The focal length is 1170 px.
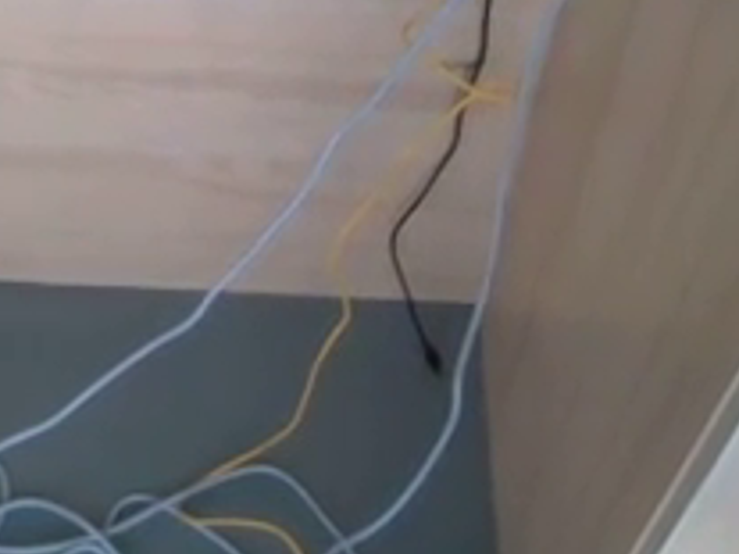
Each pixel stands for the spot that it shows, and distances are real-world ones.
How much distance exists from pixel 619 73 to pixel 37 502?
707mm

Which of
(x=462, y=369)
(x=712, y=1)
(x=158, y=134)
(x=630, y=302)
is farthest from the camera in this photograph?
(x=462, y=369)

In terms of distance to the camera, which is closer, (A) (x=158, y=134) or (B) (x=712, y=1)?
(B) (x=712, y=1)

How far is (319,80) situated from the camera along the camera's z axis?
1112mm

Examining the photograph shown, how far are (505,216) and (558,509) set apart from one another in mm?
341

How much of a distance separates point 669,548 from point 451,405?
540 mm

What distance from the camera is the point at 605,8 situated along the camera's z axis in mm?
895

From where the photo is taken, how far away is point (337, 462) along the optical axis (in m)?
1.248

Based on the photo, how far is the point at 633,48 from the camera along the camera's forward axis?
0.833 metres

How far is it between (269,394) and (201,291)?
0.152 m

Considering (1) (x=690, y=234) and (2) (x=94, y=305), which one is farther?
(2) (x=94, y=305)

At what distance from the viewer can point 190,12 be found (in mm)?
1055

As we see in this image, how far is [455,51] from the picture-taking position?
1.083m

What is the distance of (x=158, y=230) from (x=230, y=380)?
0.176 m

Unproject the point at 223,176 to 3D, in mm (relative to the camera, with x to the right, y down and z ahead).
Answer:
(-147, -102, 1216)

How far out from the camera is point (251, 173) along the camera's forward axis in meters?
1.211

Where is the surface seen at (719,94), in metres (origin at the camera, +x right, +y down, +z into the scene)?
(0.196, -0.103, 0.679)

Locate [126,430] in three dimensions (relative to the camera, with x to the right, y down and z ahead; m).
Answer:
(-0.248, 0.156, 1.252)

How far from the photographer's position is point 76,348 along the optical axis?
4.268 feet

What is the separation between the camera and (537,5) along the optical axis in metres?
1.040

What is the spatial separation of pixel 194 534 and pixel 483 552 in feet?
0.926

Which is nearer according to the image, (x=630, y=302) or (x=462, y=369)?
(x=630, y=302)

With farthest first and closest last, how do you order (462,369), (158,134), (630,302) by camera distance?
1. (462,369)
2. (158,134)
3. (630,302)
